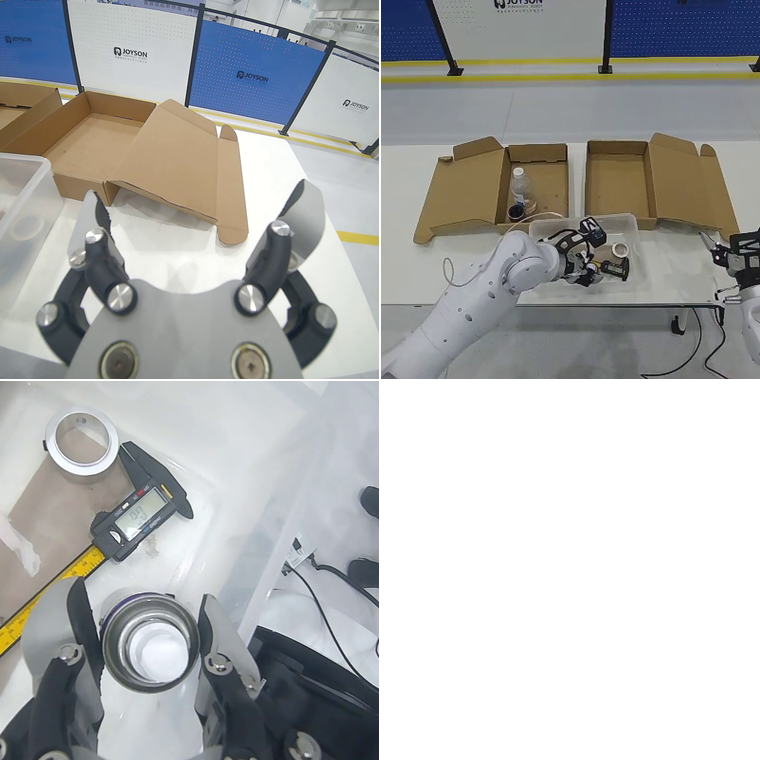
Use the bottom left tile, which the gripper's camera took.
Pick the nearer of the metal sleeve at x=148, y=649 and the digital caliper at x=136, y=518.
metal sleeve
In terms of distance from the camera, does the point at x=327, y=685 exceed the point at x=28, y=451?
yep
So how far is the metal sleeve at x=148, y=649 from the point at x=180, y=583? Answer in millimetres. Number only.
110
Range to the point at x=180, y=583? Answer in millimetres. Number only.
212
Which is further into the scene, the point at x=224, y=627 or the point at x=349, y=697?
point at x=349, y=697
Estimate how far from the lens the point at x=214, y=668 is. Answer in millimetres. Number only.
92
